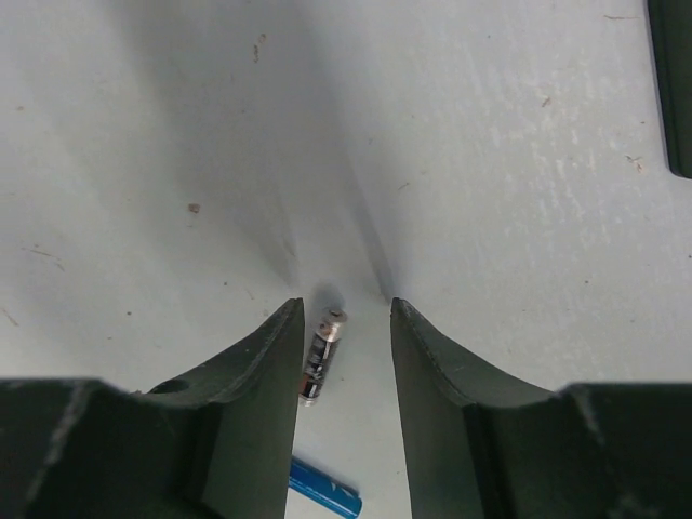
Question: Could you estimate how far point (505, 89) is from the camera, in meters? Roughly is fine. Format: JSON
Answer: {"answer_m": 0.12}

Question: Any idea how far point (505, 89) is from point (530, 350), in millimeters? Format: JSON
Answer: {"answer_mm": 93}

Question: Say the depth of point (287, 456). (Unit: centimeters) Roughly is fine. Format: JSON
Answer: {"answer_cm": 11}

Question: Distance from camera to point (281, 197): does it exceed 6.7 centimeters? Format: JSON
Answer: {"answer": true}

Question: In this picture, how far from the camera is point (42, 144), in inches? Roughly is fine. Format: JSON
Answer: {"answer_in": 6}

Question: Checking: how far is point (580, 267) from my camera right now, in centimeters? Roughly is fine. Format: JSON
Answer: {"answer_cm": 14}

